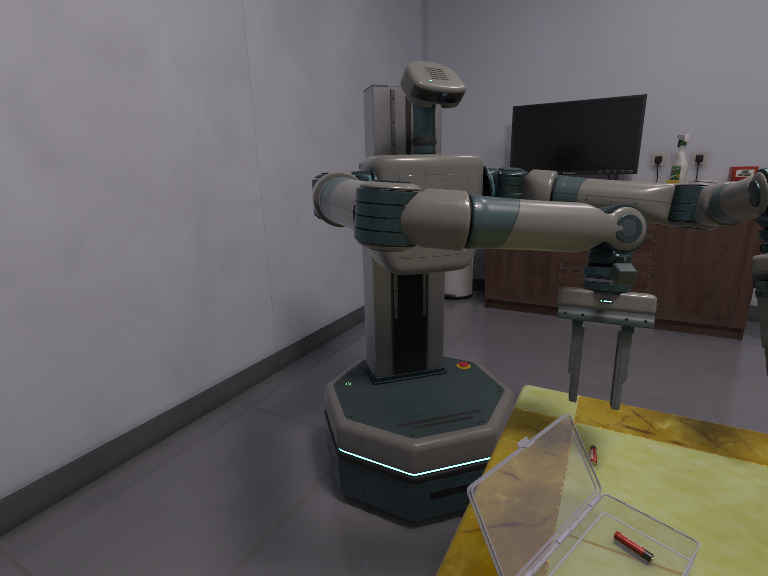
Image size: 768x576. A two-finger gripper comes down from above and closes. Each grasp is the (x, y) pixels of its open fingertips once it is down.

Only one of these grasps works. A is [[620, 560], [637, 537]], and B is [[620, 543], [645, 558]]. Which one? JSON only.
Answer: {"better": "A", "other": "too_narrow"}

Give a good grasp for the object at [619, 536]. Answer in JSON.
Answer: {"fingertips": [[608, 534], [659, 568]]}

